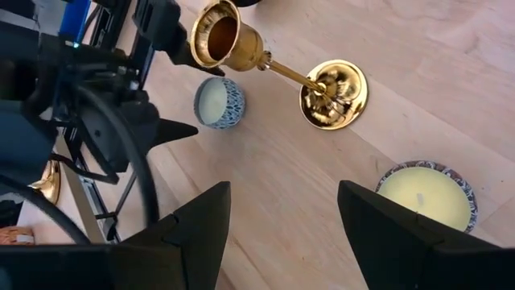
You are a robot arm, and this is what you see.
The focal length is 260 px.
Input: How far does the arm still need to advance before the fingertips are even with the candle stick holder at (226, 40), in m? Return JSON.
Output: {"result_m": 0.05}
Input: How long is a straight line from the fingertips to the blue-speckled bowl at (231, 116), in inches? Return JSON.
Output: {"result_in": 8}
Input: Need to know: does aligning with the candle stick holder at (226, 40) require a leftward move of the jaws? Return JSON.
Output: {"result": true}
